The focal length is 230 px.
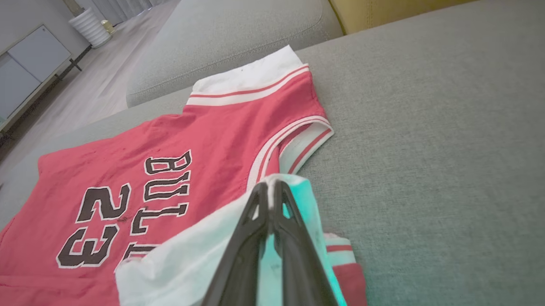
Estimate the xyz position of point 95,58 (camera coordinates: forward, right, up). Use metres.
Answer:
(2.594, -1.983, 1.063)

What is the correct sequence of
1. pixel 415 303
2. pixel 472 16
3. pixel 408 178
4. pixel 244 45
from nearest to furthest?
pixel 415 303 < pixel 408 178 < pixel 472 16 < pixel 244 45

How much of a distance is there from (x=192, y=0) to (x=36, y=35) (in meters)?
2.314

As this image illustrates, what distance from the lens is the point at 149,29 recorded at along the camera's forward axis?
2522 millimetres

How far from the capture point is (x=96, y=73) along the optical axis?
7.071 ft

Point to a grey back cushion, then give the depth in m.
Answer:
[235,24], 0.552 m

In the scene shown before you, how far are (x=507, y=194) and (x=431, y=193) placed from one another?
1.68 inches

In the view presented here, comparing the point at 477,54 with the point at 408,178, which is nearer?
the point at 408,178

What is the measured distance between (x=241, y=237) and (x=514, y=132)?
0.680 ft

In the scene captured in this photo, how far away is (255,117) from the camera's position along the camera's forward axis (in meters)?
0.244

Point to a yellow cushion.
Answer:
(391, 1)

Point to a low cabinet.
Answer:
[7, 76]

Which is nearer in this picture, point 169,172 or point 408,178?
point 408,178

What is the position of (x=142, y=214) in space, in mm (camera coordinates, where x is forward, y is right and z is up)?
(214, -123, -58)

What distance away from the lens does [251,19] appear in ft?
1.780

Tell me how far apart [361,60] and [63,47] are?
3.145 m

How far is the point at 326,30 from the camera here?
19.63 inches

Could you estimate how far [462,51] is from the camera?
9.22 inches

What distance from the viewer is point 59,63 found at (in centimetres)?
222.5

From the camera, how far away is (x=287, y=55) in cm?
26.4
